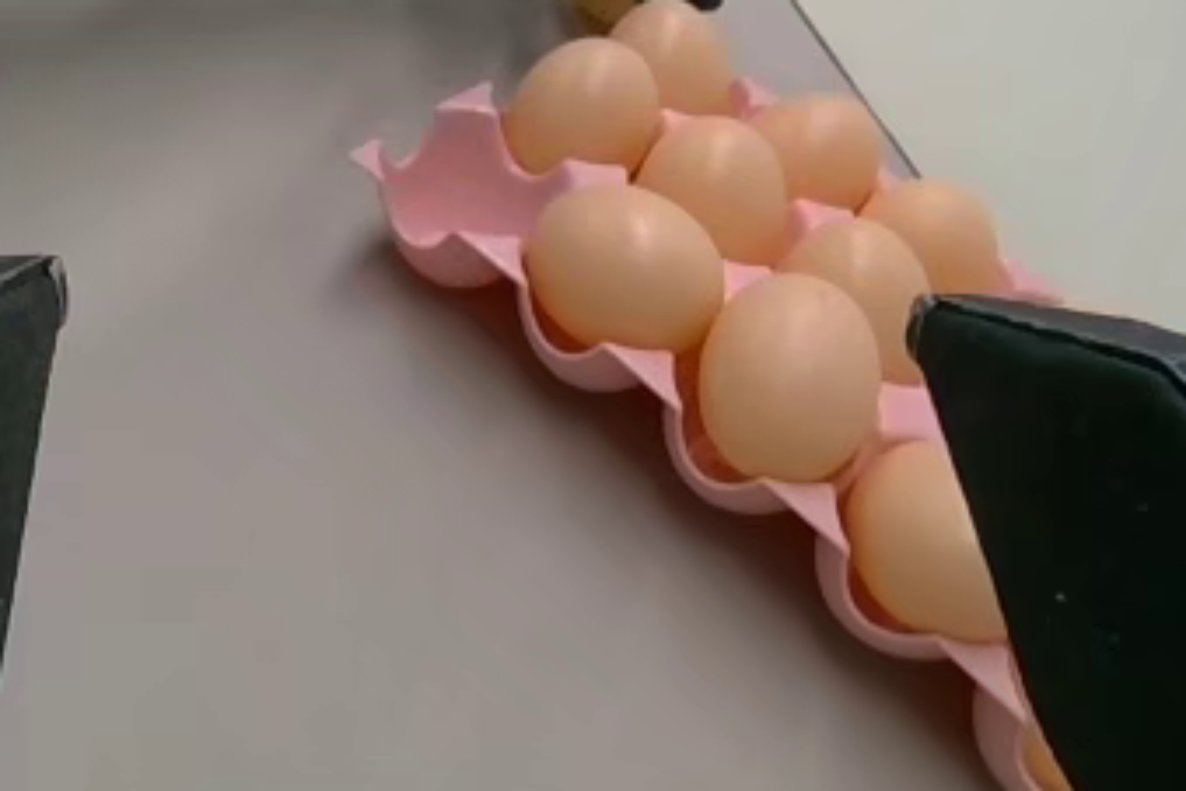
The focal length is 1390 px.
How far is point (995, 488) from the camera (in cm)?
9.1
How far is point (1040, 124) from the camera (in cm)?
51.4
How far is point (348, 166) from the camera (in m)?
0.382
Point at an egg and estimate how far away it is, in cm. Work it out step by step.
Location: (788, 362)
Edges: (788, 278), (788, 481)
Apparent span = 481 - 278 = 203 px
Physical span ≈ 4.6 cm
Depth = focal length * physical span / apparent span = 1390 * 4.6 / 203 = 31.5 cm
